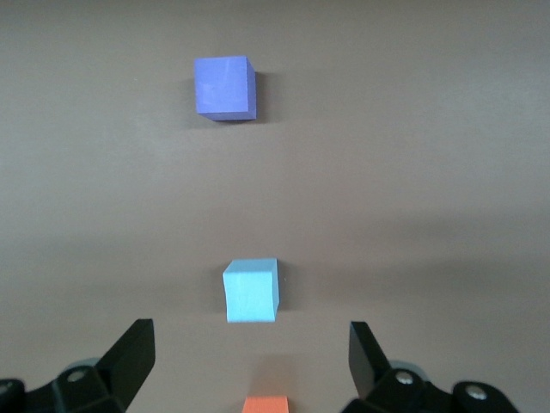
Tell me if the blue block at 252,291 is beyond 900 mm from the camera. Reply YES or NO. NO
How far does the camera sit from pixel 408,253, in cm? 43.4 cm
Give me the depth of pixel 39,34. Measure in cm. 44.1 cm
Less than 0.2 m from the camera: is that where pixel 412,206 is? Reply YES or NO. NO
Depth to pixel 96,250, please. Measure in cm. 47.1 cm
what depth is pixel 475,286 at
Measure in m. 0.432 m
